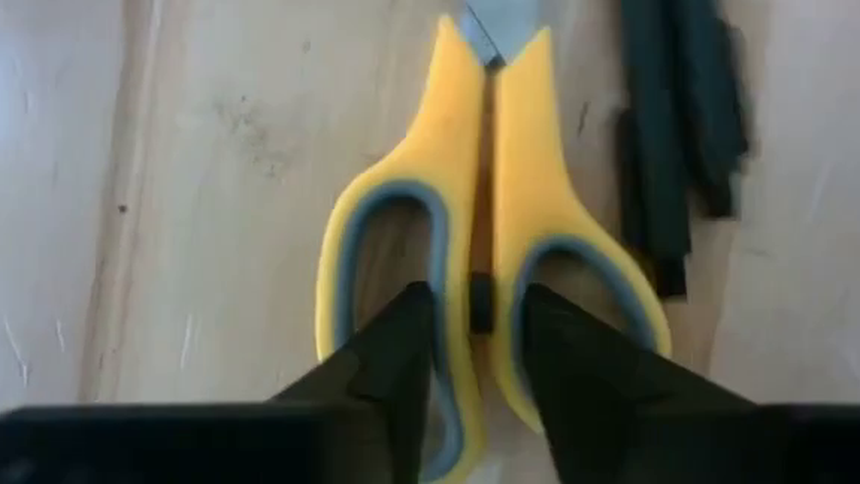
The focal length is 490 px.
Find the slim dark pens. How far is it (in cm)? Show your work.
Pixel: (680, 88)
Edge pixels: (623, 122), (744, 118)
Apparent size = sqrt((744 - 623)**2 + (122 - 118)**2) = 121 px
Real size ~ 2.3 cm
Distance from the camera = focal length * real size / apparent size = 490 * 2.3 / 121 = 9.3 cm
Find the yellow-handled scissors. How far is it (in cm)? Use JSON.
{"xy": [532, 171], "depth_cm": 8.8}
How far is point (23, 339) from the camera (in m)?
0.103
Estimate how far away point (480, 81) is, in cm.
8.9
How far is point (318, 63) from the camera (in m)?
0.095
